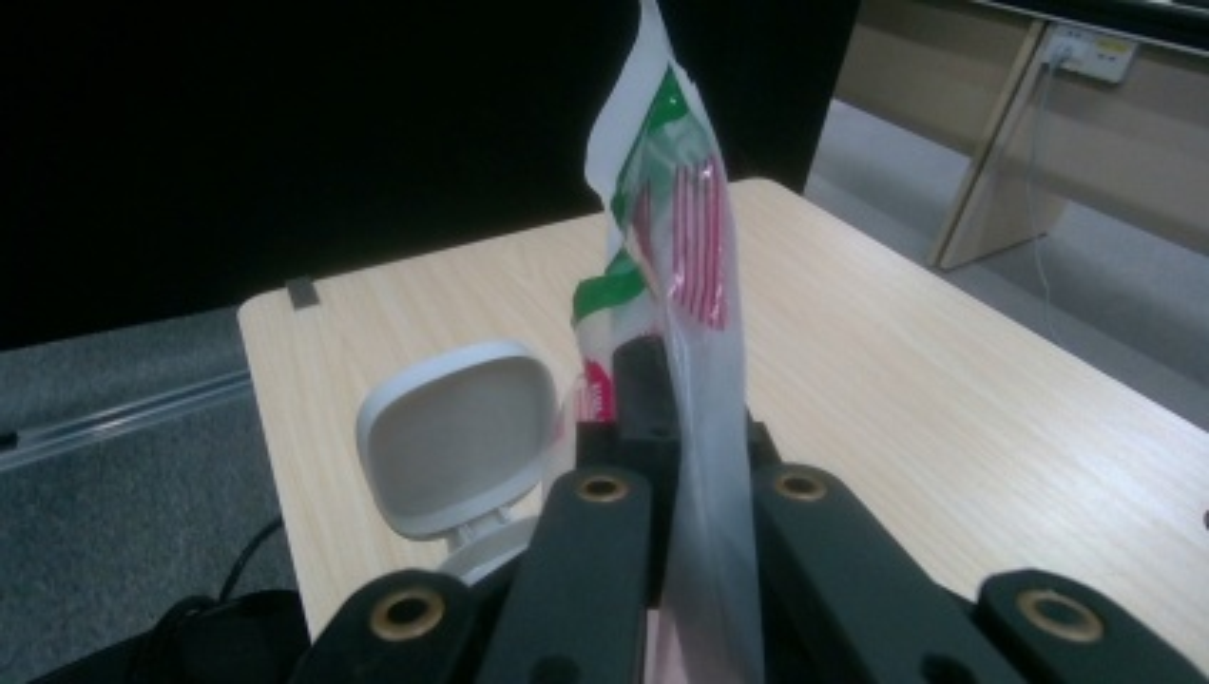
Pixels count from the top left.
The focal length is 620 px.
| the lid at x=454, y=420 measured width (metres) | 0.073 |
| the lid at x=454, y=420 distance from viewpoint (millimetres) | 218 |
